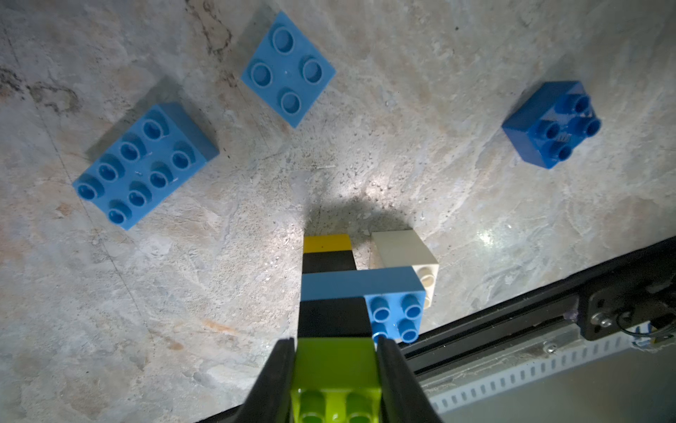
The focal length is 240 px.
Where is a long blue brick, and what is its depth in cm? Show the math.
Location: (163, 150)
Edge pixels: (96, 205), (194, 123)
Size in the image = sqrt((194 - 96)^2 + (205 - 123)^2) = 128 px
Actual size: about 6.6 cm
Depth = focal length * actual size / size in the image = 240 * 6.6 / 128 = 12.4 cm
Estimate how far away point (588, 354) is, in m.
0.248
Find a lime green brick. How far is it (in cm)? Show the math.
Location: (336, 382)
Edge pixels: (292, 380), (379, 380)
Size in the image = 379 - 292 = 87 px
Actual size: about 2.6 cm
Depth = focal length * actual size / size in the image = 240 * 2.6 / 87 = 7.2 cm
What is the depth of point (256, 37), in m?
0.114
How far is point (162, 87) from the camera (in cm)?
12.0
